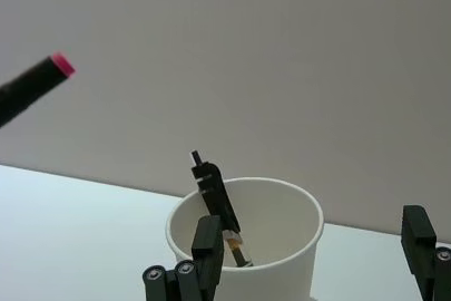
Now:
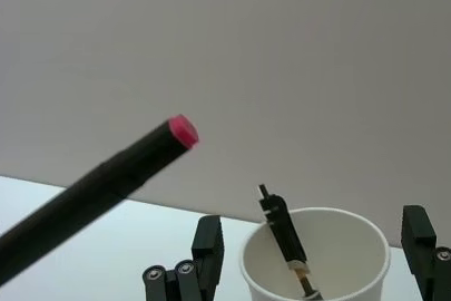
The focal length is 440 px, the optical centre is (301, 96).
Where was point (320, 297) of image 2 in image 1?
[251, 264]
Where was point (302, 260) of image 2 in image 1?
[235, 230]
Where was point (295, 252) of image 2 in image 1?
[228, 222]
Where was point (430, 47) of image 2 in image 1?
[378, 17]
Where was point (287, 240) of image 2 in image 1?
[220, 209]
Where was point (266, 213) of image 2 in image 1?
[198, 181]
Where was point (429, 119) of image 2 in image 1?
[375, 93]
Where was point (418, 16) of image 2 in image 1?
out of view
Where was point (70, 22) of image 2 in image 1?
out of view
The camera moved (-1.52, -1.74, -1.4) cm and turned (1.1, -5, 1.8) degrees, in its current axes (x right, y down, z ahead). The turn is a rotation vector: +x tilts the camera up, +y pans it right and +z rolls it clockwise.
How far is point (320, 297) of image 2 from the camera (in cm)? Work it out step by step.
In image 1: (251, 264)
Lens distortion: small
With the camera's turn undone = (251, 264) rotated by (-1.1, 5, -1.8) degrees = (295, 274)
Shift in x = 295 - 320 = -25 px
Pixels from centre = 295 - 301 = -6 px
Depth = (focal length * move right - pixels from centre * move ahead) / shift = (440 * (-1.52) - (-6) * (-1.4)) / (-25) = (-668.8 - 8.4) / (-25) = -677.2 / (-25) = 27.1 cm
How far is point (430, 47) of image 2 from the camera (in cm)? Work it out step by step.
In image 1: (378, 17)
Lens distortion: small
With the camera's turn undone = (378, 17) rotated by (-1.1, 5, -1.8) degrees = (416, 21)
Shift in y = 21 - 47 = -26 px
Pixels from centre = 21 - 96 = -75 px
Depth = (focal length * move down - pixels from centre * move ahead) / shift = (440 * (-1.74) - (-75) * (-1.4)) / (-26) = (-765.6 - 105) / (-26) = -870.6 / (-26) = 33.5 cm
